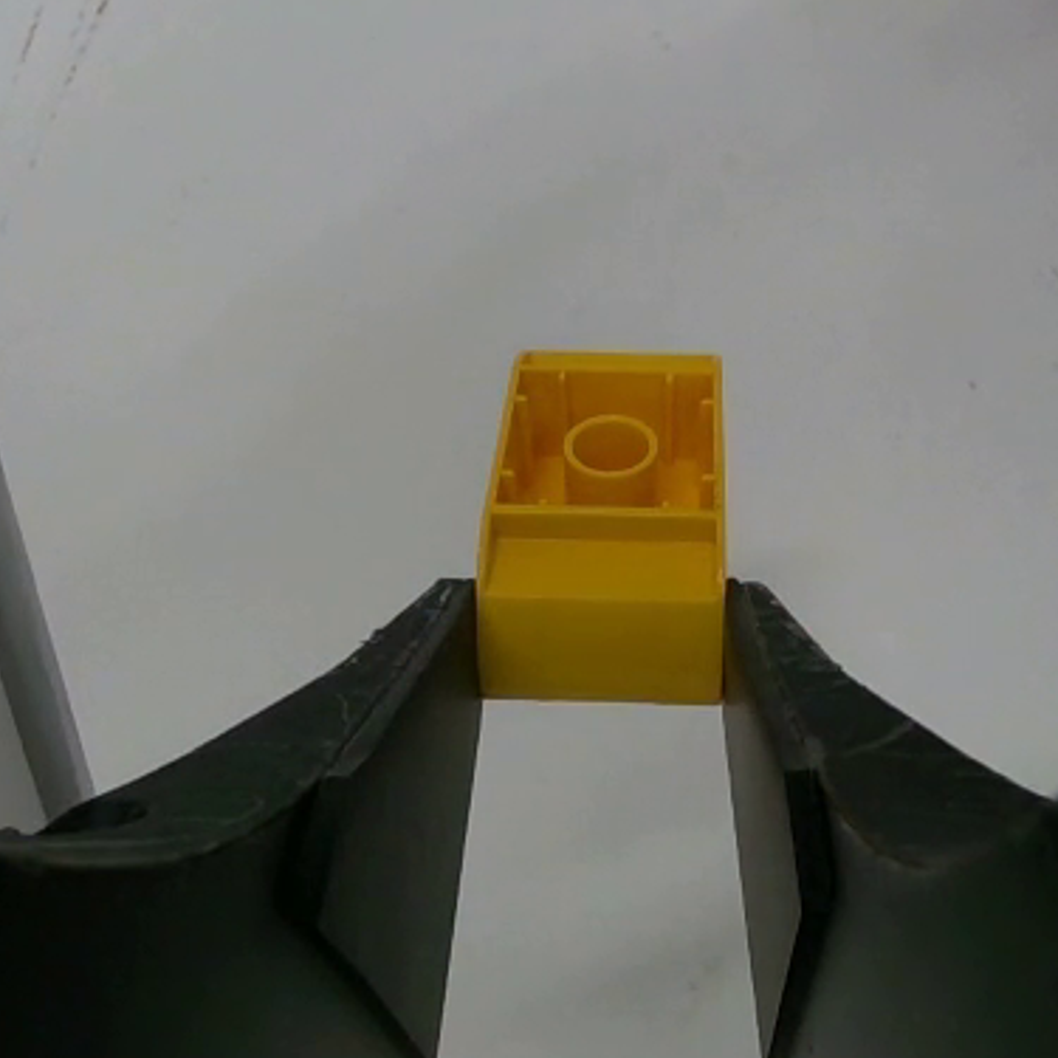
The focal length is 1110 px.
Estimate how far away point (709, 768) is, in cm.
30.5
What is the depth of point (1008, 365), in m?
0.278
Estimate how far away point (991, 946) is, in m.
0.046
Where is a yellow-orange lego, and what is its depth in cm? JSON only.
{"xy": [605, 523], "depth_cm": 14.2}
